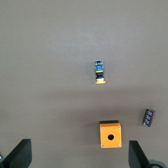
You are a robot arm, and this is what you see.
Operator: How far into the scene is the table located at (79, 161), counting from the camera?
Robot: 66.1 cm
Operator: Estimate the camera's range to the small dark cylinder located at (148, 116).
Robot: 59.1 cm
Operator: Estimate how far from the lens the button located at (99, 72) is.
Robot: 57.0 cm
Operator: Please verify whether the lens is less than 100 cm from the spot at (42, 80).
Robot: Yep
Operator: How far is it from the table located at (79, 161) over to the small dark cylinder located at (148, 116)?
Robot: 32.3 cm
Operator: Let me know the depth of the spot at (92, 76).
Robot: 61.2 cm
